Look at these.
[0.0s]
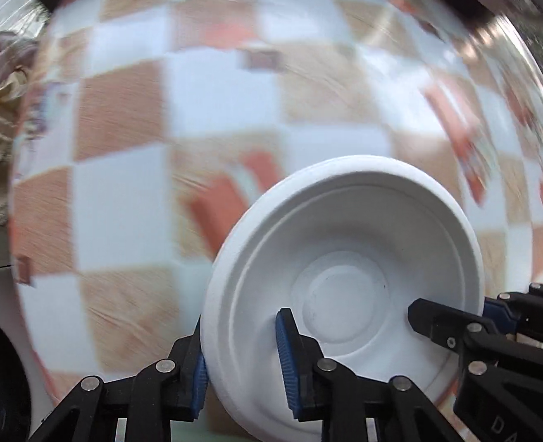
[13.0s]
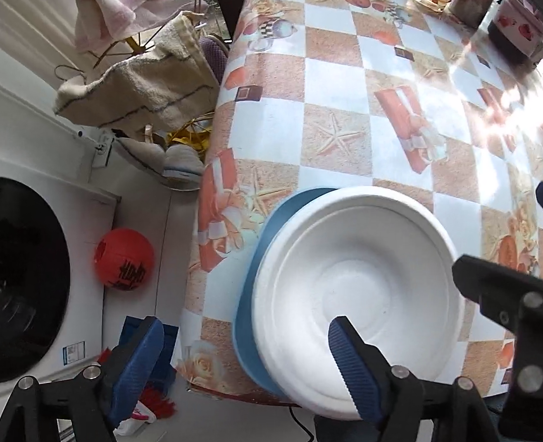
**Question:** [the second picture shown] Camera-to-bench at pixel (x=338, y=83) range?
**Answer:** 214 mm

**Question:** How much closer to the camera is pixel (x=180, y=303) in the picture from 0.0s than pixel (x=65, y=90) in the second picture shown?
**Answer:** 146 mm

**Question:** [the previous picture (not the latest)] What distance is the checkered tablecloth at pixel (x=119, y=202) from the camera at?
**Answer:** 122 mm

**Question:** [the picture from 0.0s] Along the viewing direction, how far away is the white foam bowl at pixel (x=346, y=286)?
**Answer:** 122 mm

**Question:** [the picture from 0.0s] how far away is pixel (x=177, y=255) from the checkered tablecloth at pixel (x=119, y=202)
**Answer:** 45 mm

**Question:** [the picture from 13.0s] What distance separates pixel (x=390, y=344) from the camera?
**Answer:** 156 mm

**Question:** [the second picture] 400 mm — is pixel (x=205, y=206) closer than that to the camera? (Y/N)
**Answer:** Y

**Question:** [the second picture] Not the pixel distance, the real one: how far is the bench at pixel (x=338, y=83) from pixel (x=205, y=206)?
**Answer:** 170 mm

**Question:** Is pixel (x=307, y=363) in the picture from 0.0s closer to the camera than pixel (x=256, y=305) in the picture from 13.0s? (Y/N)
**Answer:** Y

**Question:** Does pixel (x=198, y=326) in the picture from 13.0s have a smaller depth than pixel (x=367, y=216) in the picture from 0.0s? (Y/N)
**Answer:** N

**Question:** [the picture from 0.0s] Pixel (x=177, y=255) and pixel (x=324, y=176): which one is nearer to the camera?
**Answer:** pixel (x=324, y=176)

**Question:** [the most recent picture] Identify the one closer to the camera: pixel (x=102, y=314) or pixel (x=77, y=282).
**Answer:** pixel (x=77, y=282)

